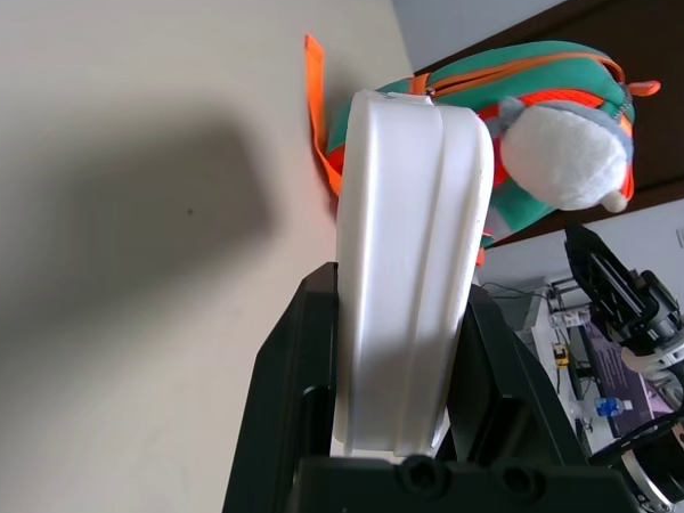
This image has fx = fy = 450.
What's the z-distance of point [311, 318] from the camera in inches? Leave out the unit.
3.8
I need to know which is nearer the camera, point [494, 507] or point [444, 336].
point [494, 507]
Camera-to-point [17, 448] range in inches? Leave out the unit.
6.6
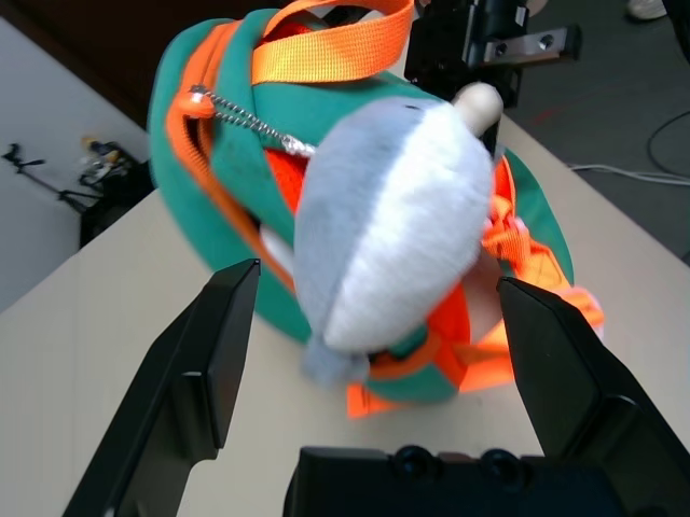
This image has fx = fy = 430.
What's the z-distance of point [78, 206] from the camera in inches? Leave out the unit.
85.0
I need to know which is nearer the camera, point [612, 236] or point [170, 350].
point [170, 350]
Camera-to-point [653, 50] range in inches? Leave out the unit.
52.4
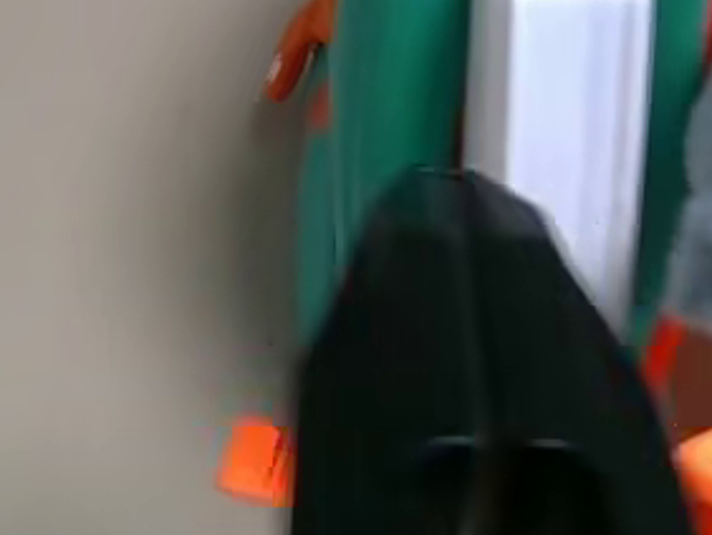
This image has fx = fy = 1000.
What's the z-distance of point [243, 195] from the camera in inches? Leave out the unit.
16.2
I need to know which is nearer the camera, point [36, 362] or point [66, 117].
point [36, 362]
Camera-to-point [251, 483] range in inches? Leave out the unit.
13.2
